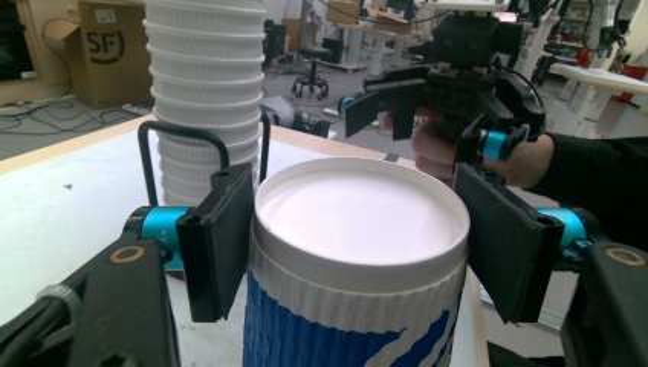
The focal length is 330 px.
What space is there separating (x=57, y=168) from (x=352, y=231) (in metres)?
0.445

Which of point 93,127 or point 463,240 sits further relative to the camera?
point 93,127

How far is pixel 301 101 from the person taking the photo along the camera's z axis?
3042 mm

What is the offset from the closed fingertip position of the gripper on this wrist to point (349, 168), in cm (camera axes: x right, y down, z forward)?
(-0.1, -1.1, 0.6)

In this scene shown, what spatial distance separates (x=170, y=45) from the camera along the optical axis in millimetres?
203

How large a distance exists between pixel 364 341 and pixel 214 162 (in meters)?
0.191

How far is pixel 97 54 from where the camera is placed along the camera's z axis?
2068 mm

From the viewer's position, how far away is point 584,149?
31.0 centimetres

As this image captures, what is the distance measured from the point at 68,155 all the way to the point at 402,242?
48.3 centimetres

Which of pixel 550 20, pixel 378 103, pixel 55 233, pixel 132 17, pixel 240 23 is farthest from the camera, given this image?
pixel 550 20

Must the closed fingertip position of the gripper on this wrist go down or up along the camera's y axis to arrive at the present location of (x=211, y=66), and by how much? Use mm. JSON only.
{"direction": "up", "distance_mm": 79}

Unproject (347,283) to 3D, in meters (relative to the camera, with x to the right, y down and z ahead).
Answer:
(0.005, 0.022, 0.071)

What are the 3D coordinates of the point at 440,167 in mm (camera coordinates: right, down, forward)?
(99, -12, 277)

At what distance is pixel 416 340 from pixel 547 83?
4401mm

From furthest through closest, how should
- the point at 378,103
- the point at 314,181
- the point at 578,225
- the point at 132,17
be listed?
the point at 132,17
the point at 378,103
the point at 314,181
the point at 578,225

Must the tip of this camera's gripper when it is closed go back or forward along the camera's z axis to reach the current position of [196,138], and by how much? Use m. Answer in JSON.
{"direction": "forward", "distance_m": 0.107}

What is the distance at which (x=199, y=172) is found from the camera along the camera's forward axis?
0.238m

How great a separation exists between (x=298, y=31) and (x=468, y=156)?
161.48 inches

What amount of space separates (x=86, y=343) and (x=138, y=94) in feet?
8.956

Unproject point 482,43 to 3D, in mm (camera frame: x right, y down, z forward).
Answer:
(109, -94, 224)

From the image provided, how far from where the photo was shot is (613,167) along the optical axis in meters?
0.304

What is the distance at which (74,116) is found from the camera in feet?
6.681

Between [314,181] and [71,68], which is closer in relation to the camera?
[314,181]

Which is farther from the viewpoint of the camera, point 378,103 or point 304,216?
point 378,103

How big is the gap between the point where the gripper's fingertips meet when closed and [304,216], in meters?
0.028

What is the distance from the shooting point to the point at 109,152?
441 mm

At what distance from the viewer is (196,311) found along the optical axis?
7.7cm
